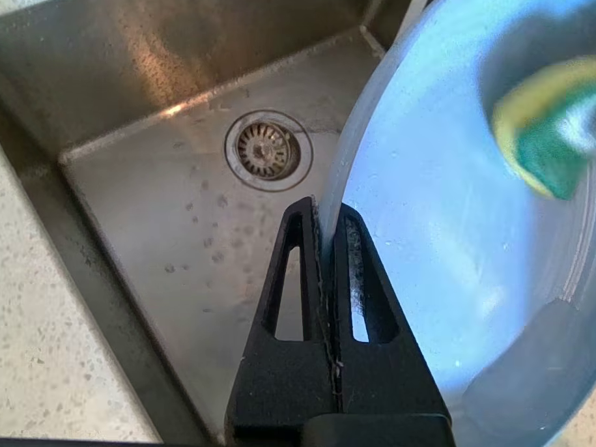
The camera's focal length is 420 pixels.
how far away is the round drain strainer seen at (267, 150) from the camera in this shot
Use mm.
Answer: The depth of the round drain strainer seen at (267, 150) is 542 mm.
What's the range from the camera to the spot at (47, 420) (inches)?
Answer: The depth of the spot at (47, 420) is 8.7 in.
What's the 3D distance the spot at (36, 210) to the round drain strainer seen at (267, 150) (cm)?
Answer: The spot at (36, 210) and the round drain strainer seen at (267, 150) sit about 31.8 cm from each other.
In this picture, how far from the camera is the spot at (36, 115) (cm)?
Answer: The spot at (36, 115) has a depth from the camera of 40.1 cm.
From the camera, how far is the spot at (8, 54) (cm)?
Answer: In this image, the depth of the spot at (8, 54) is roughly 33.1 cm.
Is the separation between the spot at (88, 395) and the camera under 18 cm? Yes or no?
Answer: No
